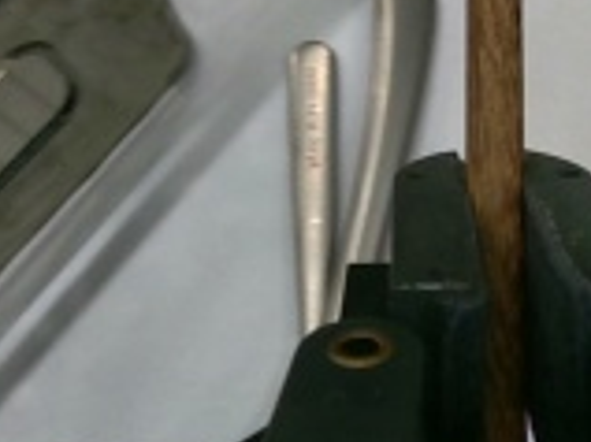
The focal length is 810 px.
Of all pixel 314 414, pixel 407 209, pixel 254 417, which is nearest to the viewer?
pixel 314 414

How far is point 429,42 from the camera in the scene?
221 millimetres

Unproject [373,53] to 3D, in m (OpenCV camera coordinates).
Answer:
(0.022, -0.046, 0.221)

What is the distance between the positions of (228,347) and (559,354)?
140 millimetres

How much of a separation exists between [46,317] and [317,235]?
0.072m

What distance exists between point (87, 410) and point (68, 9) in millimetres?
99

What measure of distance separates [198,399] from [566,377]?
144mm

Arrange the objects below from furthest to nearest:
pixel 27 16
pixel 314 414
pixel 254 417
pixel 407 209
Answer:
pixel 254 417
pixel 27 16
pixel 407 209
pixel 314 414

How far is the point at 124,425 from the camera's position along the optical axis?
21.0 centimetres

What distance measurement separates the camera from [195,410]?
208 millimetres

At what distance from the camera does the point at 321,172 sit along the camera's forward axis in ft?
0.707

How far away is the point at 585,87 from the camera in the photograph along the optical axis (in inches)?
8.38

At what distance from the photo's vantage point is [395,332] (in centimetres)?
7.4

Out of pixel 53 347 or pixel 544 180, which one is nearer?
pixel 544 180

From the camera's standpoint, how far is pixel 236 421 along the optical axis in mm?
206

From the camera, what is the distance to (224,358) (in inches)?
8.28

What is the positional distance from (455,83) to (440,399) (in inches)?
6.09

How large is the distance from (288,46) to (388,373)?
6.78 inches

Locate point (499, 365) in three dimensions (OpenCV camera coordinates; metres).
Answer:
(0.023, 0.016, 0.090)

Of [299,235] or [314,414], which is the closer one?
[314,414]

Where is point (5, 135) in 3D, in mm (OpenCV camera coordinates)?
(-77, -24, 230)

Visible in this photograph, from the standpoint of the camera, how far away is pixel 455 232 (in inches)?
3.46
